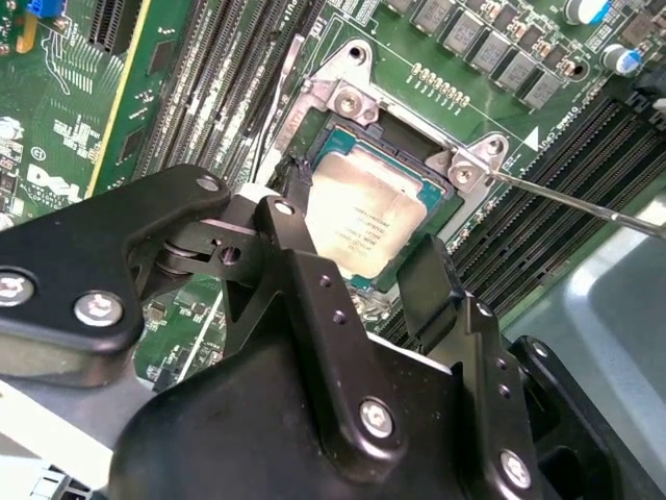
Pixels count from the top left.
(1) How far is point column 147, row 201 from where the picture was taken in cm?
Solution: Looks like 8.9 cm.
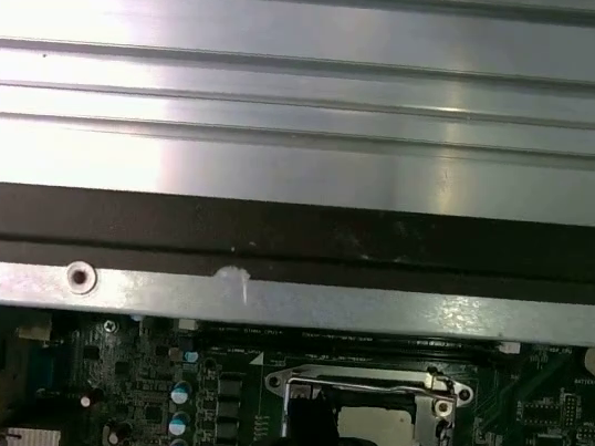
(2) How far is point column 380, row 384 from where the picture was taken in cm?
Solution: Looks like 21.1 cm.
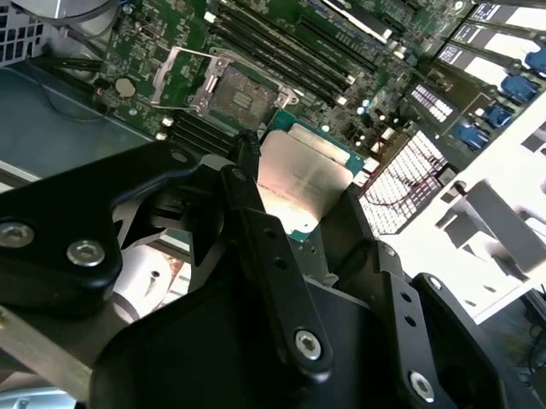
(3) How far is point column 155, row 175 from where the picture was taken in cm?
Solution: Looks like 9.4 cm.
